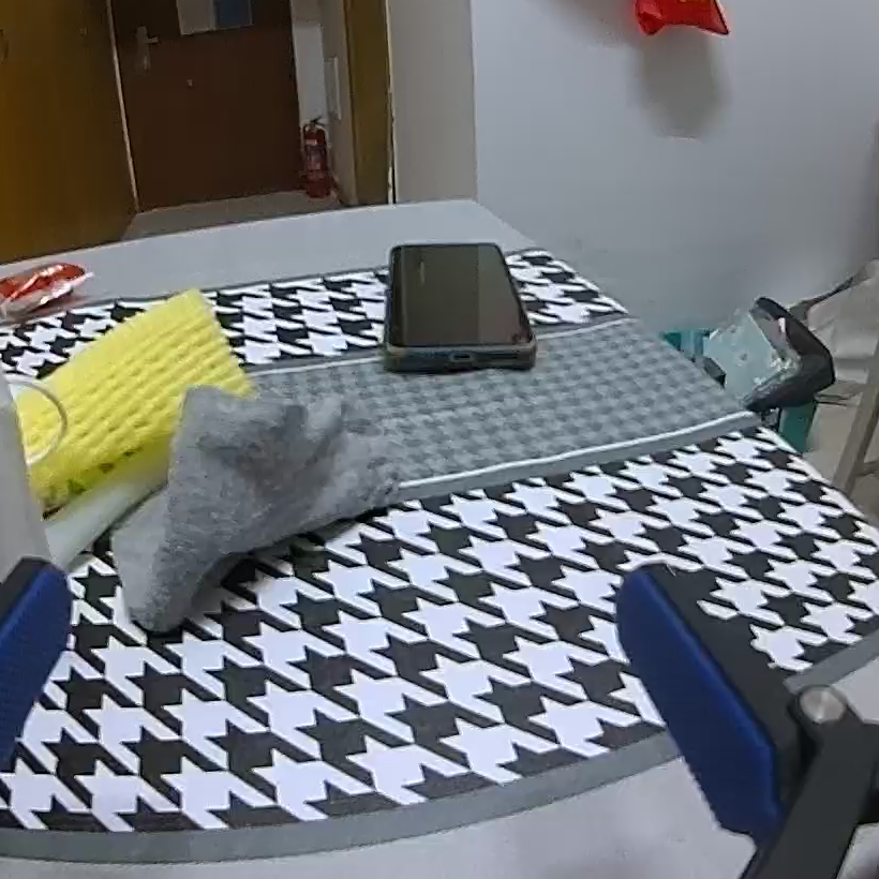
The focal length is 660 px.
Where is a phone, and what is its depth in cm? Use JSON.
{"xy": [457, 316], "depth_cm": 34.8}
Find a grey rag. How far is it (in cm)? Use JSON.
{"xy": [261, 471], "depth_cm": 19.6}
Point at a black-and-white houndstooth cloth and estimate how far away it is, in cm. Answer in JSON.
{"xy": [427, 650], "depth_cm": 17.9}
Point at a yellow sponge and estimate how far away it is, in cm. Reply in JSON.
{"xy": [123, 384], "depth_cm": 23.7}
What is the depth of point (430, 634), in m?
0.184
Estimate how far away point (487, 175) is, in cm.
133.8
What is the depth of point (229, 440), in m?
0.192
